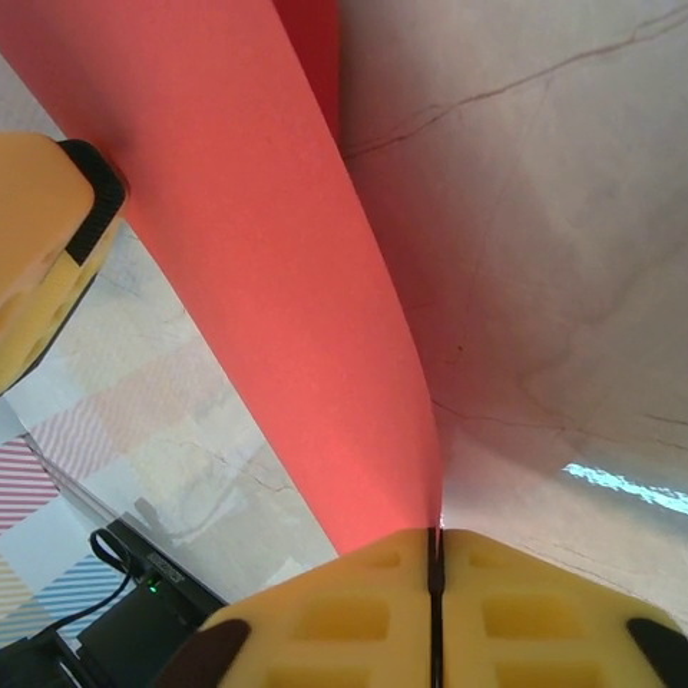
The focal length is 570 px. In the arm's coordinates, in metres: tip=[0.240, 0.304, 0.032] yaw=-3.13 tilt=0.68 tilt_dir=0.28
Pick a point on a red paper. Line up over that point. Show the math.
Red paper: pixel (187, 89)
Going straight down, the gripper lands at: (507, 475)
Offset right in the image ≈ -0.064 m
Offset up in the image ≈ 0.063 m
Image right, in the arm's axes = (cos(yaw), sin(yaw)) = (cos(-3.13), sin(-3.13)) = (-1.000, -0.012)
Image up, in the arm's axes = (-sin(yaw), cos(yaw)) = (0.012, -1.000)
Move = offset right · image right + offset up · image up = -0.064 · (-1.000, -0.012) + 0.063 · (0.012, -1.000) = (0.065, -0.062) m
Goal = tip + move = (0.240, 0.304) + (0.065, -0.062) = (0.305, 0.242) m
Distance to move = √(0.065² + (-0.062)²) = 0.090 m
Lined up before the move (within 0.02 m)? 0.090 ≥ 0.02, so no
